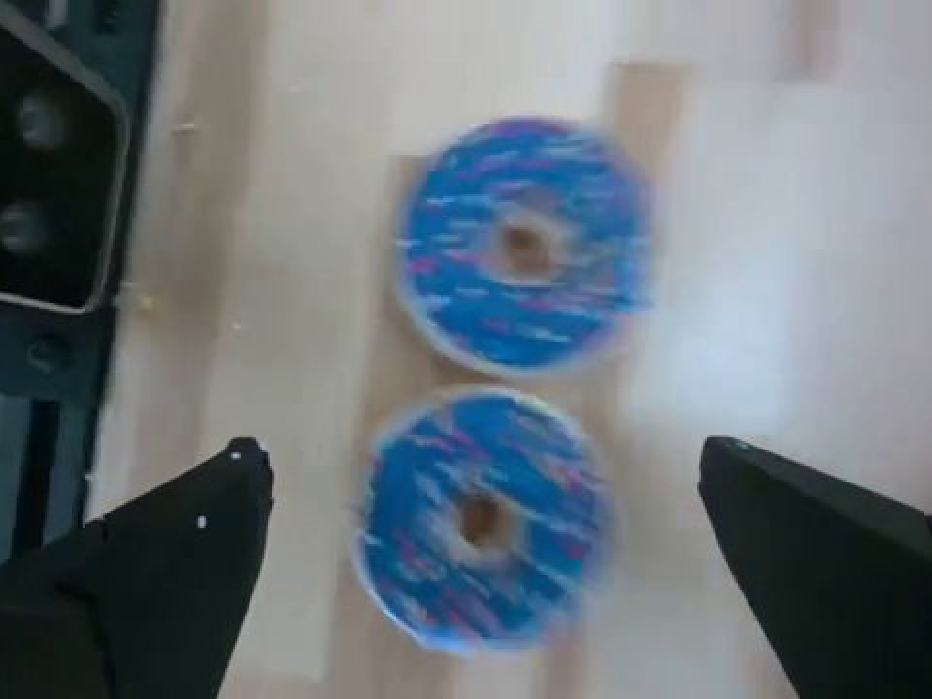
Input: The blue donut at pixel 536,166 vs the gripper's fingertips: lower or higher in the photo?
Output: higher
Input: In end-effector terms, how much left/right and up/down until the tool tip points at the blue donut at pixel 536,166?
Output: 9 mm right, then 48 mm up
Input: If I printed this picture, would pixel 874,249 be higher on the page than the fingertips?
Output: yes
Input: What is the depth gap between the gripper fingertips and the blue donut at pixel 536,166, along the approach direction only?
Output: 23 mm
